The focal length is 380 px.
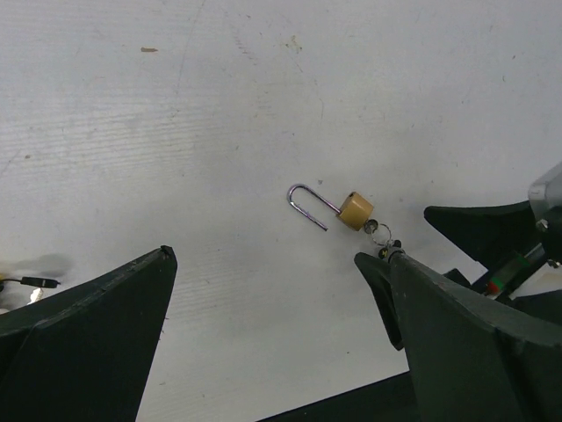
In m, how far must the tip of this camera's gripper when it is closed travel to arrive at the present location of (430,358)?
0.07

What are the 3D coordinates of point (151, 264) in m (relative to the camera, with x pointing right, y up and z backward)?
(-0.043, -0.018, -0.129)

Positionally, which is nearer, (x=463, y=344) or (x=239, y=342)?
(x=463, y=344)

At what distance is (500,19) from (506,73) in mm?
59

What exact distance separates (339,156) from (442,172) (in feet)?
0.41

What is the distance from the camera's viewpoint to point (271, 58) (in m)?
0.34

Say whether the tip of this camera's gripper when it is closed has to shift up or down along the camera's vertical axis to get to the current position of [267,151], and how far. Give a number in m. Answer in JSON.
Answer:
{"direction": "up", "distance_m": 0.072}

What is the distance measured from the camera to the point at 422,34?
387 millimetres

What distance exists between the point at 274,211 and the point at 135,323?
24.3cm

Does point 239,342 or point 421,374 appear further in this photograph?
point 239,342

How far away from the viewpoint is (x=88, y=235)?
30.8 cm

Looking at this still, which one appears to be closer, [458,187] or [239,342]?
[239,342]

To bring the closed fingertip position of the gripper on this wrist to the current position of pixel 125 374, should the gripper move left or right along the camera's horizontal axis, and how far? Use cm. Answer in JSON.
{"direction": "left", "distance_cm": 4.5}

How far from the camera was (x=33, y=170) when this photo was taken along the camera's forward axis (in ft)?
0.96

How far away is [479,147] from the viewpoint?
42.1cm

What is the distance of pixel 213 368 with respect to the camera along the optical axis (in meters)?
0.35

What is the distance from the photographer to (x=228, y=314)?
34.9 cm

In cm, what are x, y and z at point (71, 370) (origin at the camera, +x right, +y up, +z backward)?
(-4.6, -3.5, -8.4)

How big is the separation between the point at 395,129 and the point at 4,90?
1.102 ft

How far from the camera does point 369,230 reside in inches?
14.90

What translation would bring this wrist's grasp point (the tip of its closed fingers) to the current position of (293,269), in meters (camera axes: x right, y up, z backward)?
(0.013, -0.037, -0.215)

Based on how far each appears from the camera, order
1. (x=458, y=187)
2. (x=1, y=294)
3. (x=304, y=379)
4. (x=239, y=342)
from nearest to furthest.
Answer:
(x=1, y=294)
(x=239, y=342)
(x=304, y=379)
(x=458, y=187)

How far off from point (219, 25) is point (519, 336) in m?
0.33

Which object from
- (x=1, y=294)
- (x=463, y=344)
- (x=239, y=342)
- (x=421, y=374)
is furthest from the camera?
(x=239, y=342)

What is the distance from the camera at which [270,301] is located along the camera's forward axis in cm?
36.0

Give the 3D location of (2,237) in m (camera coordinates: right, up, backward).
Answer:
(-0.210, -0.020, -0.291)

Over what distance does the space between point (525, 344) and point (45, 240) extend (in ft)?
1.07
